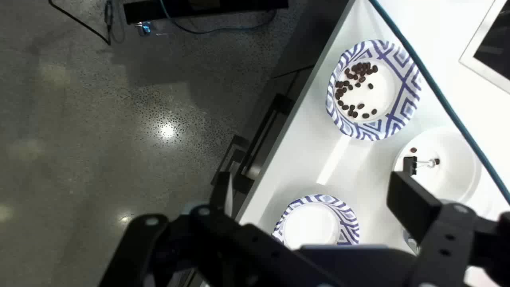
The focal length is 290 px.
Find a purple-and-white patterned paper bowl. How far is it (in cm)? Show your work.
Location: (383, 53)
Endpoints: (360, 139), (387, 41)
Span in pixels = √((387 - 360)² + (139 - 41)²) = 102 px
Actual span ≈ 15.2 cm
Depth = focal length · actual span / span in pixels = 290 · 15.2 / 102 = 43.2 cm
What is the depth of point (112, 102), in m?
1.302
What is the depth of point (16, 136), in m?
1.304
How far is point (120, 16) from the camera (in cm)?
123.2
